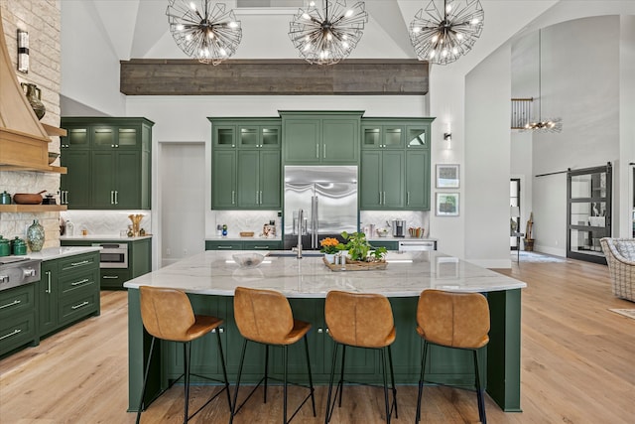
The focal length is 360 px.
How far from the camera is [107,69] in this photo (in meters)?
6.25

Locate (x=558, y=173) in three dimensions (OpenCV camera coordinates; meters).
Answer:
(6.63, -1.07, 10.00)

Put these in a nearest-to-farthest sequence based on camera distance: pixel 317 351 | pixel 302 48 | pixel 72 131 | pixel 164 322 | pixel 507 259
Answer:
1. pixel 164 322
2. pixel 317 351
3. pixel 302 48
4. pixel 72 131
5. pixel 507 259

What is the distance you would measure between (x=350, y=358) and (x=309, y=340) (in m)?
0.34

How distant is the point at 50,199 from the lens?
4.27 meters

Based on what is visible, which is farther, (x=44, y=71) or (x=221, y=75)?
(x=221, y=75)

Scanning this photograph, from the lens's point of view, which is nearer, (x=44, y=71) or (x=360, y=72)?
(x=44, y=71)

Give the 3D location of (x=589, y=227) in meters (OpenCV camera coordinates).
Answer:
(6.71, 0.39, 8.95)

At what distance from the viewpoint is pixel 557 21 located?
6188 mm

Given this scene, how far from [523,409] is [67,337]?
14.2 ft

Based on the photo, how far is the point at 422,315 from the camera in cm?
218

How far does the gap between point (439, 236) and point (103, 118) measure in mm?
6150

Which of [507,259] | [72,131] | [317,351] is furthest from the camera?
[507,259]

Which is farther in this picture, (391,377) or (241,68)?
(241,68)

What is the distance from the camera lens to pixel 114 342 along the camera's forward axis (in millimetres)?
3754

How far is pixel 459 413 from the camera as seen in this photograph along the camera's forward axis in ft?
8.07

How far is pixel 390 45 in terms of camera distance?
667 centimetres

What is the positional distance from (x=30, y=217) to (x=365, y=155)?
4.76m

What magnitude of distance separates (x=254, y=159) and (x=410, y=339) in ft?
14.6

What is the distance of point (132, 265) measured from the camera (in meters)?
6.00

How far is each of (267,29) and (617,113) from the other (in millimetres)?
7834

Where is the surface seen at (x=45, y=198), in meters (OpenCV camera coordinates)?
(-3.19, -0.16, 4.25)

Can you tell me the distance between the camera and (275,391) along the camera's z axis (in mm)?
2736
